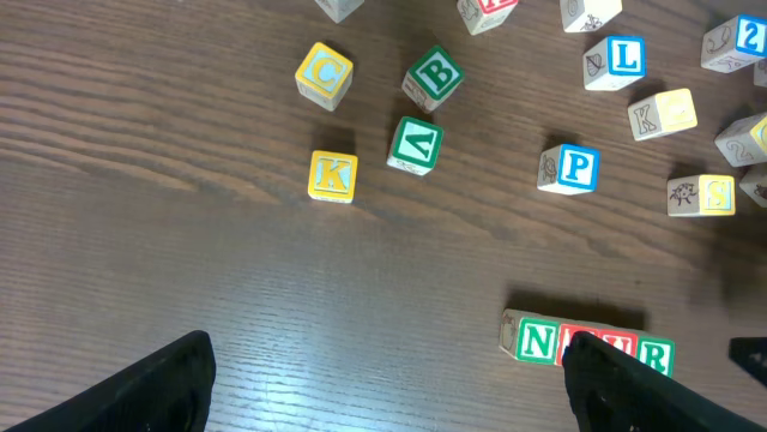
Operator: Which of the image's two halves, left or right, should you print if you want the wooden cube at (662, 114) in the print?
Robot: Right.
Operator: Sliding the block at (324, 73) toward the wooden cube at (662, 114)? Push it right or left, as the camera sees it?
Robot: Right.
